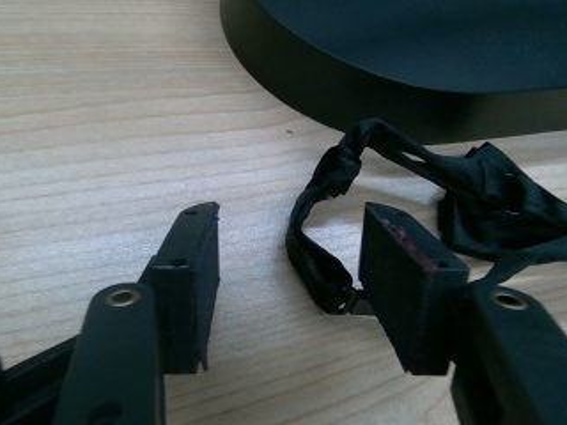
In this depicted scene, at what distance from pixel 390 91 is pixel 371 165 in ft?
0.095

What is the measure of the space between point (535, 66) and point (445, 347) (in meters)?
0.181

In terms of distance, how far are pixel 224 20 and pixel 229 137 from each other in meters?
0.062

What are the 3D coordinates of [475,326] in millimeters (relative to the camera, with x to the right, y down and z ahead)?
(32, 19, 67)

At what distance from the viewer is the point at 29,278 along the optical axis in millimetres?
105

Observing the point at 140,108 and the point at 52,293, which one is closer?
the point at 52,293

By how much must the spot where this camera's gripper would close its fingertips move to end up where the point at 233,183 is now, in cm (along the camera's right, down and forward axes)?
(-1.8, -1.8, 2.0)

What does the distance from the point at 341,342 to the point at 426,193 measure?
67 mm

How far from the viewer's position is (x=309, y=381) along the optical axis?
4.27 inches

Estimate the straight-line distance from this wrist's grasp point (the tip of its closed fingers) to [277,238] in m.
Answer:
0.014

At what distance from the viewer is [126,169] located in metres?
0.128

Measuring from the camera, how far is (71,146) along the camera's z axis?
128 millimetres

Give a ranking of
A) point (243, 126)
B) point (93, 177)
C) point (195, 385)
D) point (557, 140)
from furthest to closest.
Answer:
point (557, 140) > point (243, 126) > point (93, 177) > point (195, 385)

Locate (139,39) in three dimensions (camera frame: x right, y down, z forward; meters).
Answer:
(-0.061, -0.073, 0.158)

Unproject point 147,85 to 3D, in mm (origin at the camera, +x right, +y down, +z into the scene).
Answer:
(-53, -50, 147)

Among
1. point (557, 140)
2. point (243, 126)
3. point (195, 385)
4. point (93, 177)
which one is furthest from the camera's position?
point (557, 140)

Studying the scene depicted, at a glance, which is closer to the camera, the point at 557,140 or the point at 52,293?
the point at 52,293

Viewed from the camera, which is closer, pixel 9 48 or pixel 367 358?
pixel 367 358

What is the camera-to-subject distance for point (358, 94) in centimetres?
13.7

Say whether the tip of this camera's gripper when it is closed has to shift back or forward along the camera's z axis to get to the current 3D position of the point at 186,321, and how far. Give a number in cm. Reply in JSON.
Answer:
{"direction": "back", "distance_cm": 4.2}

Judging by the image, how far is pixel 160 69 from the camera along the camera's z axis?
0.499 feet

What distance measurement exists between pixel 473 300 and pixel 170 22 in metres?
0.162

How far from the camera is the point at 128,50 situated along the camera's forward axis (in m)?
0.154

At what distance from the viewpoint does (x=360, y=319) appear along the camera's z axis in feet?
0.393

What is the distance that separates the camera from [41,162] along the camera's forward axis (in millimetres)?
123

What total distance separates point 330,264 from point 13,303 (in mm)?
88

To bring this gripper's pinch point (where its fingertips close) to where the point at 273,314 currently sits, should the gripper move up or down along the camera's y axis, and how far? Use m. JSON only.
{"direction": "down", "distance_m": 0.023}
